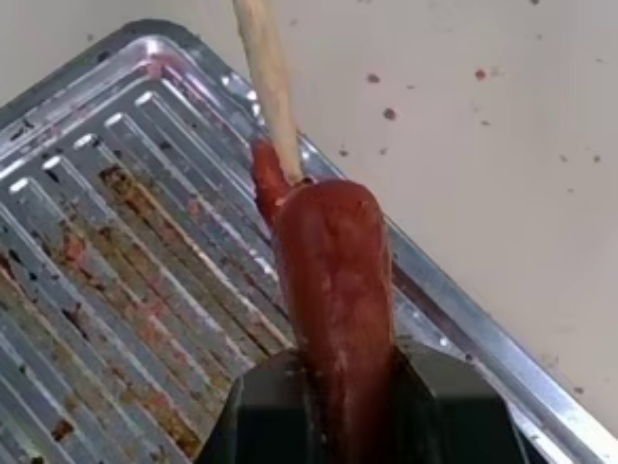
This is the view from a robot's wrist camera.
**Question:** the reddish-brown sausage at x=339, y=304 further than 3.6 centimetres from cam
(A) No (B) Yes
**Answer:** B

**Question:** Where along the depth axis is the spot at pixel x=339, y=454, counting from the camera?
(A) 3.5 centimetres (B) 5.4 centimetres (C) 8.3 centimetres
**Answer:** C

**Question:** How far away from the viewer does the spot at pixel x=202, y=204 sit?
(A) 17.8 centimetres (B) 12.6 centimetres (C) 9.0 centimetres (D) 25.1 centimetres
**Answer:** D

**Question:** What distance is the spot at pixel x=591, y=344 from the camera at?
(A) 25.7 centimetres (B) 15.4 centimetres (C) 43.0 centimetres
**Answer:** A

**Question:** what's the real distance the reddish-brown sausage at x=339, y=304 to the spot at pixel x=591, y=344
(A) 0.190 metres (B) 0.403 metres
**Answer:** A

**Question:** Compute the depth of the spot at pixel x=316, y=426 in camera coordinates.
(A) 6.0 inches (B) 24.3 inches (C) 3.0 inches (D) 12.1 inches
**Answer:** C

